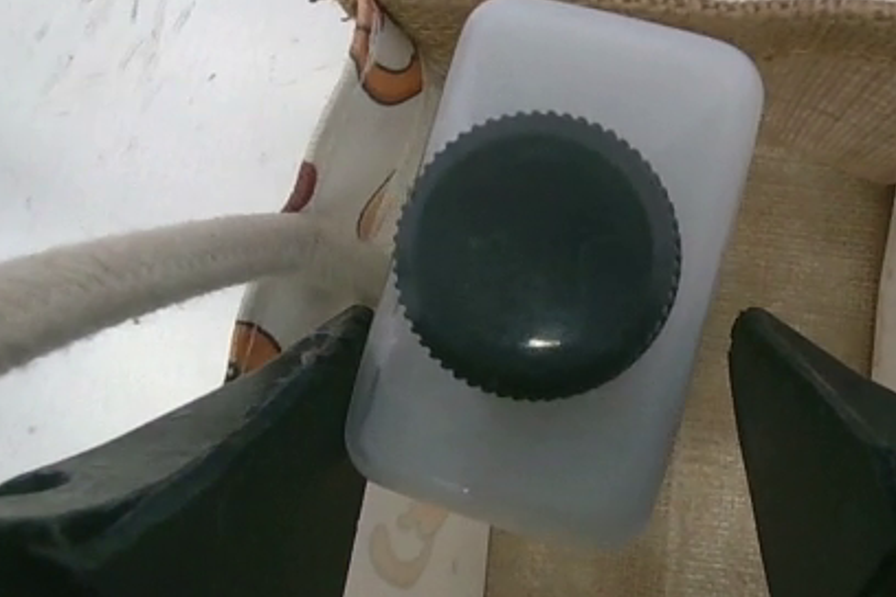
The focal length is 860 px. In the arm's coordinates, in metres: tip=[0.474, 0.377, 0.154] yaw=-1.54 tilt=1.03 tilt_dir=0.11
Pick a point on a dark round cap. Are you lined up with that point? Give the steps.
Dark round cap: pixel (536, 253)
Where the gripper would land if lowered straight down: (557, 326)
Gap right in the picture ≈ 0.005 m (measured parallel to the ground, though from here the point appears left of the landing spot)
Gap up in the picture ≈ 0.007 m
Picture right, in the arm's axes = (cos(yaw), sin(yaw)) = (cos(-1.54), sin(-1.54)) = (0.031, -1.000)
Picture up, in the arm's axes = (-sin(yaw), cos(yaw)) = (1.000, 0.031)
Move = gap right × picture right + gap up × picture up = 0.005 × (0.031, -1.000) + 0.007 × (1.000, 0.031) = (0.007, -0.005) m
Target = tip + move = (0.474, 0.377) + (0.007, -0.005) = (0.481, 0.372) m
Length of the move = √(0.007² + (-0.005)²) = 0.009 m
Lined up (within 0.02 m)? 0.009 < 0.02, so yes
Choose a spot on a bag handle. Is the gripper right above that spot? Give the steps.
Bag handle: pixel (58, 308)
Where the gripper would land if lowered straight down: (557, 326)
Gap right in the picture ≈ -0.040 m
Gap up in the picture ≈ 0.000 m
Picture right, in the arm's axes = (cos(yaw), sin(yaw)) = (cos(-1.54), sin(-1.54)) = (0.031, -1.000)
Picture up, in the arm's axes = (-sin(yaw), cos(yaw)) = (1.000, 0.031)
Move = gap right × picture right + gap up × picture up = -0.040 × (0.031, -1.000) + 0.000 × (1.000, 0.031) = (-0.001, 0.040) m
Target = tip + move = (0.474, 0.377) + (-0.001, 0.040) = (0.473, 0.417) m
Length of the move = √((-0.001)² + 0.040²) = 0.040 m
Lined up (within 0.02 m)? 0.040 ≥ 0.02, so no
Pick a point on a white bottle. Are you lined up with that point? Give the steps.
White bottle: pixel (706, 132)
Where the gripper would land if lowered straight down: (557, 326)
Gap right in the picture ≈ 0.026 m
Gap up in the picture ≈ 0.025 m
Picture right, in the arm's axes = (cos(yaw), sin(yaw)) = (cos(-1.54), sin(-1.54)) = (0.031, -1.000)
Picture up, in the arm's axes = (-sin(yaw), cos(yaw)) = (1.000, 0.031)
Move = gap right × picture right + gap up × picture up = 0.026 × (0.031, -1.000) + 0.025 × (1.000, 0.031) = (0.026, -0.025) m
Target = tip + move = (0.474, 0.377) + (0.026, -0.025) = (0.500, 0.352) m
Length of the move = √(0.026² + (-0.025)²) = 0.036 m
Lined up (within 0.02 m)? 0.036 ≥ 0.02, so no
